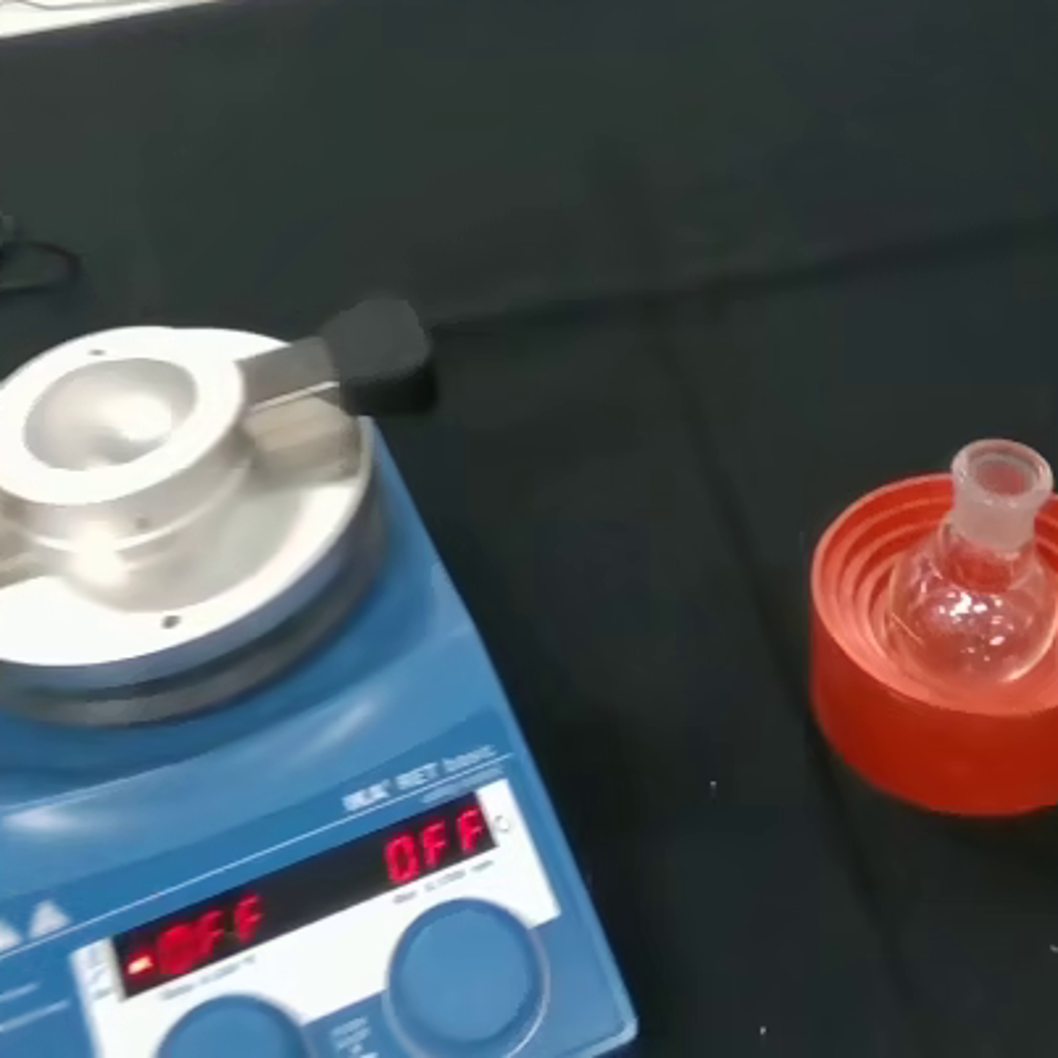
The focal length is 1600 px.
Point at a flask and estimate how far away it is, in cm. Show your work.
Location: (980, 601)
Endpoints: (935, 677), (1047, 466)
Apparent size = √((1047 − 935)² + (677 − 466)²) = 239 px
True size ≈ 7.1 cm
Distance from the camera = focal length × true size / apparent size = 1600 × 7.1 / 239 = 47.5 cm
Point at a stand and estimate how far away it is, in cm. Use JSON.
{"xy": [964, 759], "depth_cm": 45.9}
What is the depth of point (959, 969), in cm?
44.2
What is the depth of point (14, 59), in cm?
88.6
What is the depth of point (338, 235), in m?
0.73
